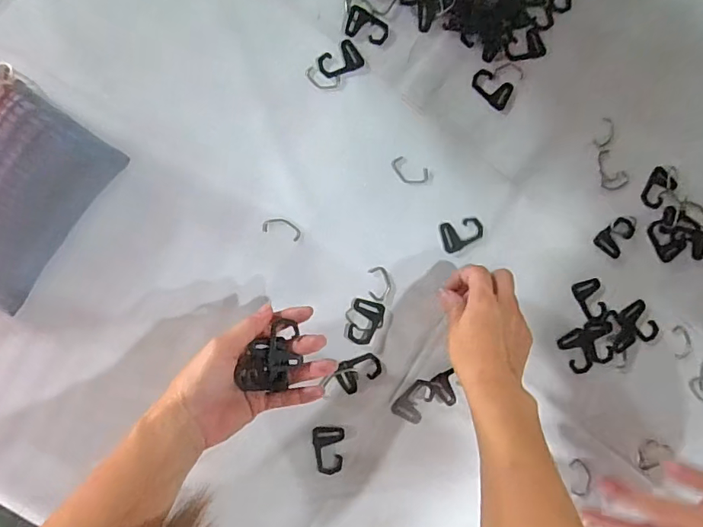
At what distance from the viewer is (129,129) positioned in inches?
15.97

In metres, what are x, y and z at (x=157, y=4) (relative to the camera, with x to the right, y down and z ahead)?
(-0.180, -0.240, 0.427)

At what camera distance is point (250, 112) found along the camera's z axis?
0.438 meters

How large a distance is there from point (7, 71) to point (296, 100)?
10.05 inches

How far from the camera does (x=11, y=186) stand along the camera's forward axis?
36.8cm

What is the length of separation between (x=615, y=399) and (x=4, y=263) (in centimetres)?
58.2

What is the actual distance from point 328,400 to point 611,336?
296 millimetres

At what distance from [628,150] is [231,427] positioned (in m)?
0.477

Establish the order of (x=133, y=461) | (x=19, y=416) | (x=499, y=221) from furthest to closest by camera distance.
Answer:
(x=499, y=221) > (x=19, y=416) > (x=133, y=461)

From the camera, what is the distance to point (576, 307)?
0.498m

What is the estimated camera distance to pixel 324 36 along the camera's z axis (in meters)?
0.459

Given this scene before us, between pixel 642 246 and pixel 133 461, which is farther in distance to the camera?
pixel 642 246

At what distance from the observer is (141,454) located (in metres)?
0.311

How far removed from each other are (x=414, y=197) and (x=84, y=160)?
0.988 ft

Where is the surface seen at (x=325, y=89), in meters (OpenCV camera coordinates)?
(-0.026, -0.168, 0.458)

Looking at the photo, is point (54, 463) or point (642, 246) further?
point (642, 246)

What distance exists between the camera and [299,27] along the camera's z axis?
45.4 centimetres

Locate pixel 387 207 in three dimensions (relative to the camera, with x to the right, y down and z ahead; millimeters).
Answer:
(34, -55, 465)

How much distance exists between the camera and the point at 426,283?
0.466 meters

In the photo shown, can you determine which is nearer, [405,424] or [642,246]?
[405,424]

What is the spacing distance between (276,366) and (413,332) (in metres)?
0.142

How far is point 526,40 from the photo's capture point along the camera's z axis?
49.7 cm

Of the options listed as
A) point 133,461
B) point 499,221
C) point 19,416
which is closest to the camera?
point 133,461
